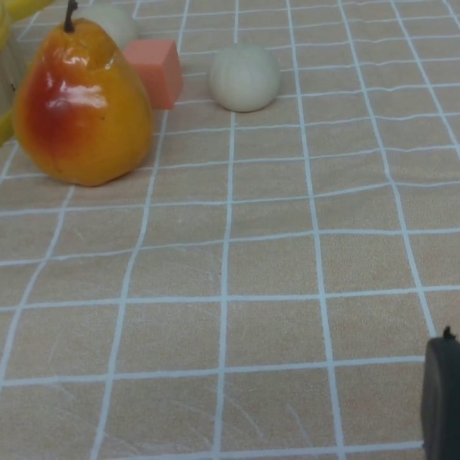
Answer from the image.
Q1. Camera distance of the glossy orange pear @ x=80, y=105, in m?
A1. 0.320 metres.

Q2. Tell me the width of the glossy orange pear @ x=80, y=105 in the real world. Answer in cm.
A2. 7.8 centimetres.

